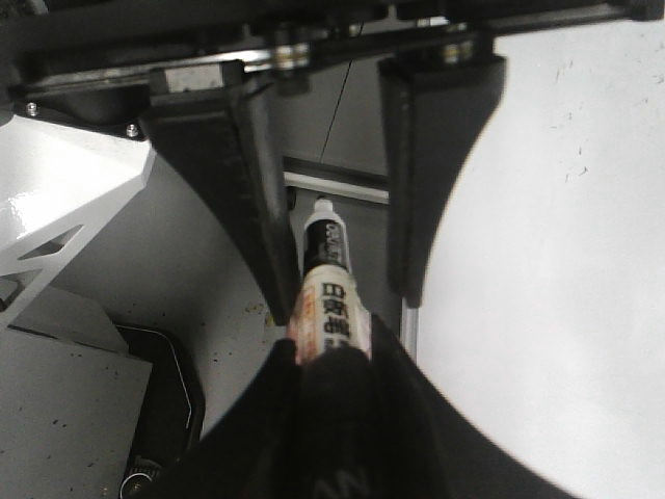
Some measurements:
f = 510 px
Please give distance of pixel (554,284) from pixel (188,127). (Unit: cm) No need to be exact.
The distance is about 32 centimetres.
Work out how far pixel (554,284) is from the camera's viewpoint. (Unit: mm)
Looks like 369 millimetres.
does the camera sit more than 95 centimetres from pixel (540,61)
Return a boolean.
False
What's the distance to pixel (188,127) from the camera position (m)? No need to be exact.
Pixel (188,127) sits about 0.12 metres away.
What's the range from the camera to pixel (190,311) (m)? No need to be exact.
The depth is 1.07 metres.
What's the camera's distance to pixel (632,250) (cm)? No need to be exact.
I'd say 34 centimetres.
